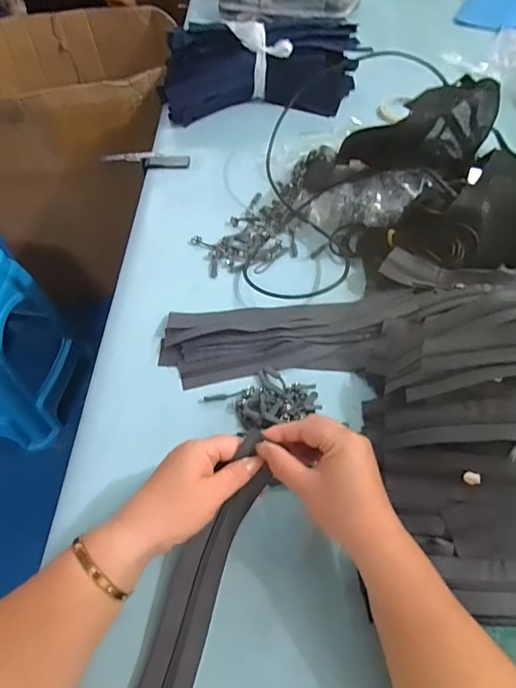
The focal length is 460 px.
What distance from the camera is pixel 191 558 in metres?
0.390

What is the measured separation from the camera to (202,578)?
1.265 feet

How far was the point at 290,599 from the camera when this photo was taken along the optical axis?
38.2 centimetres

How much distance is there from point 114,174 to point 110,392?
2.946ft

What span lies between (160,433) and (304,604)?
0.209 meters

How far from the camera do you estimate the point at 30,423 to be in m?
1.251

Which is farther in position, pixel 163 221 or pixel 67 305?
pixel 67 305

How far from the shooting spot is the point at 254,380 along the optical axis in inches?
19.94

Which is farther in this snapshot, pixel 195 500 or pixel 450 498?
pixel 450 498

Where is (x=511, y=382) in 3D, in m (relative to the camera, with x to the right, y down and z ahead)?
(0.210, 0.032, 0.381)

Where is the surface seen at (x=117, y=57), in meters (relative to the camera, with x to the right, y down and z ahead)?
(-0.442, -0.903, 1.447)

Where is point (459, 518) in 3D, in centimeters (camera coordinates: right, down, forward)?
(16.7, 14.4, 38.2)

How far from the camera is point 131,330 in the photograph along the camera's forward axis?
1.807ft

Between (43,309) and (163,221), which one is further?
(43,309)

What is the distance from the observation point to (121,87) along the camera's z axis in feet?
3.477

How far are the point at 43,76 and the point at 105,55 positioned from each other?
7.97 inches

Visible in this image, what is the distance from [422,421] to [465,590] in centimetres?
13.8

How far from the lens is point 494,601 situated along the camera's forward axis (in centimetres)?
36.8

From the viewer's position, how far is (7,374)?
1.146 meters

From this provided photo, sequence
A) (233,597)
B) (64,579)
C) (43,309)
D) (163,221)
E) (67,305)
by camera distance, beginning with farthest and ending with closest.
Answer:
1. (67,305)
2. (43,309)
3. (163,221)
4. (233,597)
5. (64,579)

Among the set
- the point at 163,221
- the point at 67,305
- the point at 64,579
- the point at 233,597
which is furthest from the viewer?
the point at 67,305

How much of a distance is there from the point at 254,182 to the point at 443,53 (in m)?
0.609

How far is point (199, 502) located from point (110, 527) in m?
0.066
